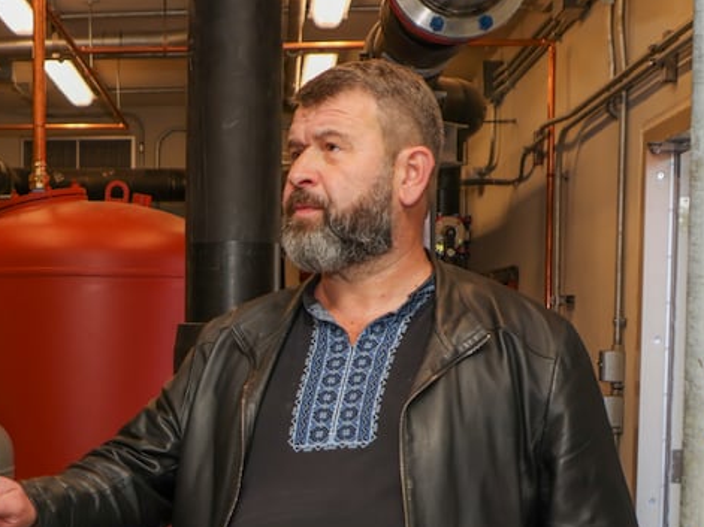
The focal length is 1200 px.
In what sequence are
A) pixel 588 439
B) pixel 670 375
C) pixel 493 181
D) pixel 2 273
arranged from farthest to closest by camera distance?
1. pixel 493 181
2. pixel 670 375
3. pixel 2 273
4. pixel 588 439

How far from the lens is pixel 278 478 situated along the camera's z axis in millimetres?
1525

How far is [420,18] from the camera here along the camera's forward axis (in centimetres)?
317

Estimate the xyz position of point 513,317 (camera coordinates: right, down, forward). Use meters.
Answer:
(0.20, 0.07, 1.59)

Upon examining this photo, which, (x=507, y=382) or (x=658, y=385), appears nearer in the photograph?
(x=507, y=382)

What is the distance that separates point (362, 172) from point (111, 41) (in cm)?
543

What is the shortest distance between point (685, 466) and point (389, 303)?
32.7 inches

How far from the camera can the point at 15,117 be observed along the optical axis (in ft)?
29.4

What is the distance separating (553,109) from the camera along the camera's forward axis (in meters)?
5.66

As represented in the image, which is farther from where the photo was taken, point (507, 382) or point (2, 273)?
point (2, 273)

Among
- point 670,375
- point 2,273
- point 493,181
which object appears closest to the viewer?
point 2,273

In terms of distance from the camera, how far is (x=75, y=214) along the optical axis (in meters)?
3.77

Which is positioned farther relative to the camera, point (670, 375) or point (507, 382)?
point (670, 375)

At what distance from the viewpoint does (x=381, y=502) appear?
1.48 meters

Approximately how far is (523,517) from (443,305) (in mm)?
284

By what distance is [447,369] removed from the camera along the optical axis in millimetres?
1517

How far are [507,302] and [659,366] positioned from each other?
9.35 feet

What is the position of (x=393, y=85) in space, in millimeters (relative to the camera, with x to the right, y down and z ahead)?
(50, -242, 1710)

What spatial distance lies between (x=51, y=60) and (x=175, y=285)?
9.81ft

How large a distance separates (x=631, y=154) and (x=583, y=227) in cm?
72

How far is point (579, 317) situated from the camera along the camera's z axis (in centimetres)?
518

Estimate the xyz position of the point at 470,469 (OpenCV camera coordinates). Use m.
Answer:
(0.14, 0.25, 1.49)

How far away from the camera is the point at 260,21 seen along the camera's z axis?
326 centimetres
